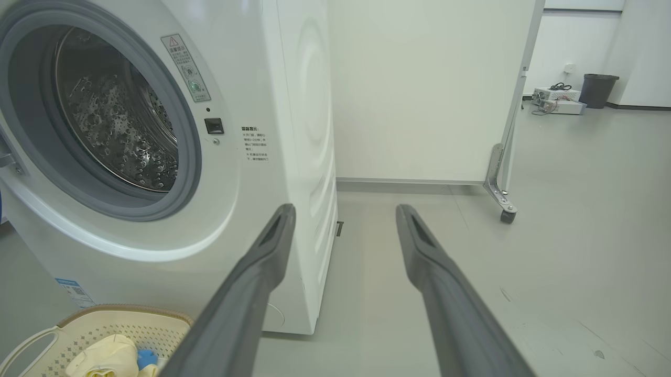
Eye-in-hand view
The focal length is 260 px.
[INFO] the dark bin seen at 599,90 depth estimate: 218.6 centimeters.
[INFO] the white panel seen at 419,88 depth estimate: 85.9 centimeters.
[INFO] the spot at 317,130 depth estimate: 56.1 centimeters.
